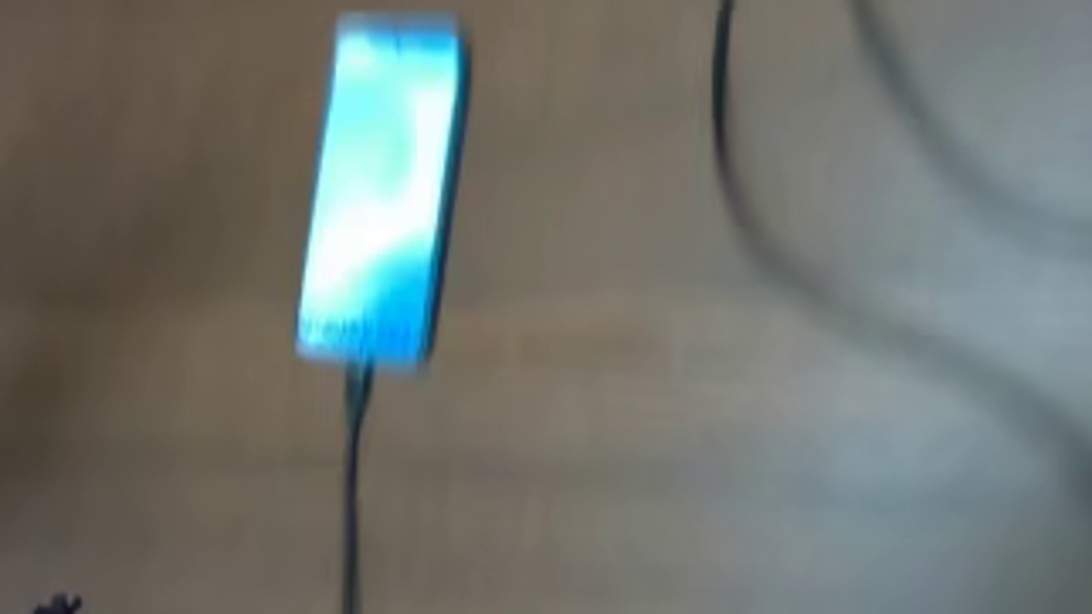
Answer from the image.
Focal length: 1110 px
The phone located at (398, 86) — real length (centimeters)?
About 17.2 centimeters.
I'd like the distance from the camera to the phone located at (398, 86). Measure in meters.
That's 0.538 meters.
